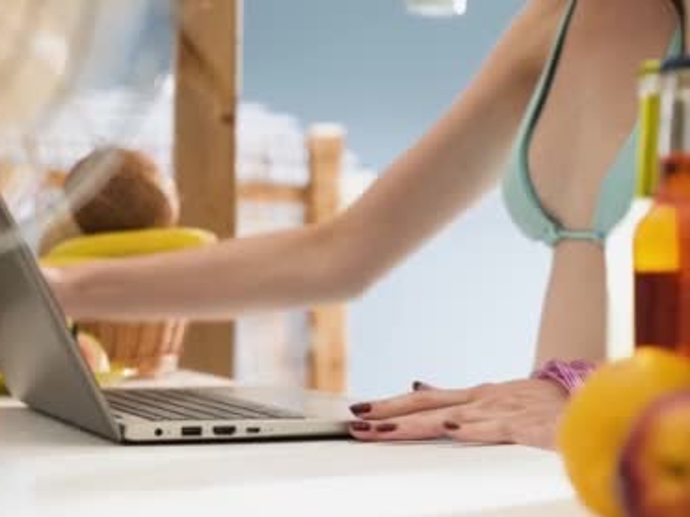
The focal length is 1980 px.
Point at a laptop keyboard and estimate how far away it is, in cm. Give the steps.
Location: (190, 406)
Endpoints: (106, 398), (304, 415)
Apparent span = sqrt((304 - 106)^2 + (415 - 398)^2) = 199 px
True span ≈ 15.4 cm
Depth = focal length * true span / apparent span = 1980 * 15.4 / 199 = 153.2 cm
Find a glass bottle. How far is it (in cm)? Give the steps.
Location: (635, 216)
Endpoints: (612, 357), (657, 60)
Apparent span = sqrt((657 - 612)^2 + (357 - 60)^2) = 300 px
True span ≈ 19.0 cm
Depth = focal length * true span / apparent span = 1980 * 19.0 / 300 = 125.4 cm
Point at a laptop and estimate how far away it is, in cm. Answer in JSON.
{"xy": [75, 385], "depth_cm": 140.4}
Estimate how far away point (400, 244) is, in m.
2.170
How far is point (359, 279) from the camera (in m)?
2.169
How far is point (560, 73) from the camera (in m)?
2.038
